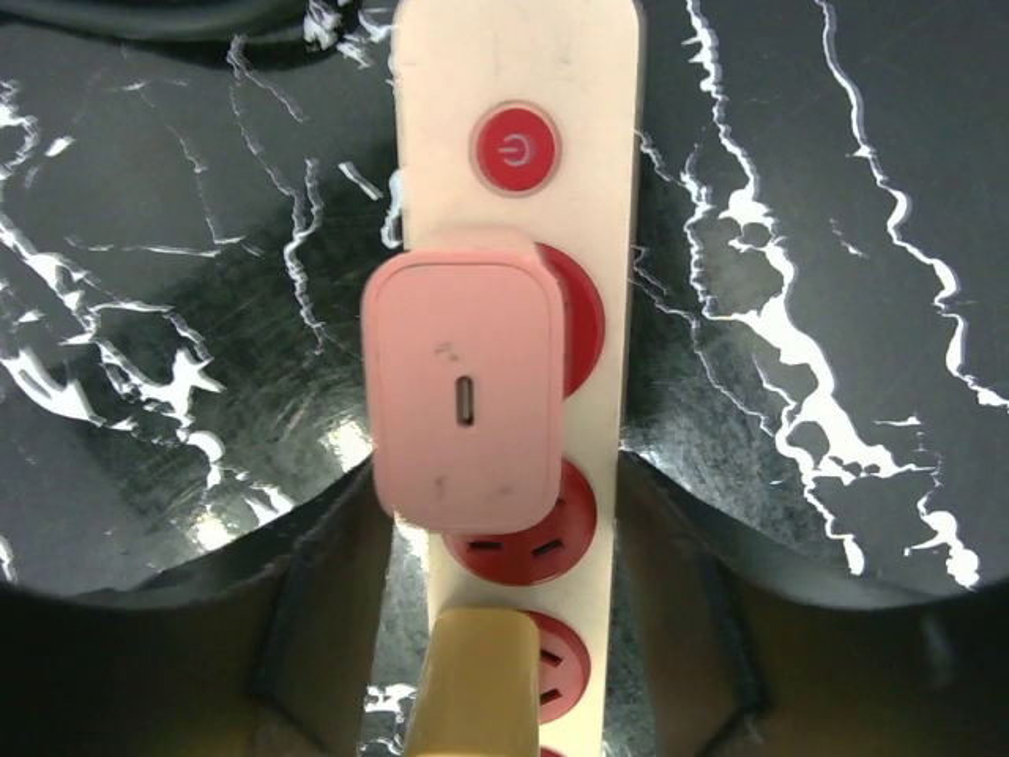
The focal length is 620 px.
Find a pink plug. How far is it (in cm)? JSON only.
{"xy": [464, 311], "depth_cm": 8.2}
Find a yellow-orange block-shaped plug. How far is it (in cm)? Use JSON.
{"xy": [478, 697], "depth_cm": 12.3}
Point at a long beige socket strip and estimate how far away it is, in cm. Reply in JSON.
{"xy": [467, 55], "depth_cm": 11.2}
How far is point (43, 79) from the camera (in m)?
0.144
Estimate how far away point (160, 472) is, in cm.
17.7
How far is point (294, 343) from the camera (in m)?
0.163
